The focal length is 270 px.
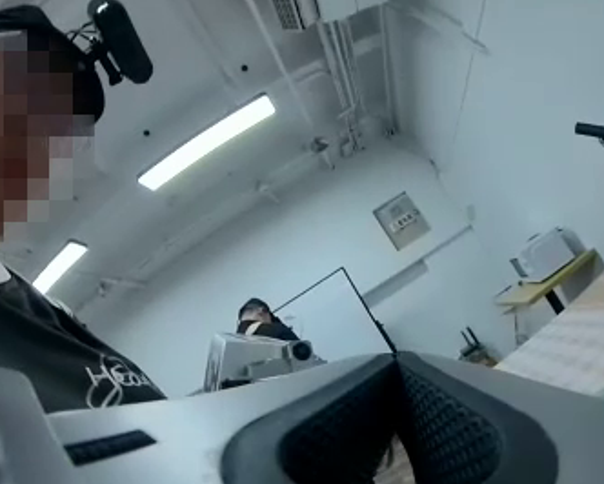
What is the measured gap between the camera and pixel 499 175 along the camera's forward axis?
5.644ft

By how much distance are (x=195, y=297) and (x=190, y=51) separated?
2.649 m

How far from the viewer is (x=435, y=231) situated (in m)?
2.750

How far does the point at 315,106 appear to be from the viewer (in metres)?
2.679

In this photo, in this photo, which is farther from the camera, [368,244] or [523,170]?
[368,244]

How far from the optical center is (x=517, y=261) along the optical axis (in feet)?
4.864

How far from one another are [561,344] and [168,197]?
3.588 meters

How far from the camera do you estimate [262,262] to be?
331.7cm

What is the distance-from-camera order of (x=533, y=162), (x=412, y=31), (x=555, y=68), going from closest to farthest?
1. (x=555, y=68)
2. (x=533, y=162)
3. (x=412, y=31)

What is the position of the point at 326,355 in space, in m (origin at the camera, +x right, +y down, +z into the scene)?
(0.179, 1.005, 2.397)

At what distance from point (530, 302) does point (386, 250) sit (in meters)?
1.738

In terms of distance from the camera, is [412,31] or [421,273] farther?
[421,273]

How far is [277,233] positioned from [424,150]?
6.622 feet

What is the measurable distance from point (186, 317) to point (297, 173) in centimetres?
222.5

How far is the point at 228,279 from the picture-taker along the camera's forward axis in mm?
3419

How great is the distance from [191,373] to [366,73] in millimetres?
3929

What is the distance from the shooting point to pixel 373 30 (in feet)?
6.798

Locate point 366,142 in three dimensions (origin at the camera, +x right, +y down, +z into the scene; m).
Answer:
(0.765, -1.252, 3.271)

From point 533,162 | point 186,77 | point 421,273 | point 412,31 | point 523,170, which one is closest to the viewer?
point 533,162

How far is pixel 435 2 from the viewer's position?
4.190 feet

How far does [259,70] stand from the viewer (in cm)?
233.1

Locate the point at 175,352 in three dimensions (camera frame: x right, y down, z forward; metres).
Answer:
(-1.624, 1.354, 3.463)

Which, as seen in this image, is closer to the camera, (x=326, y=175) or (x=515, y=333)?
(x=515, y=333)
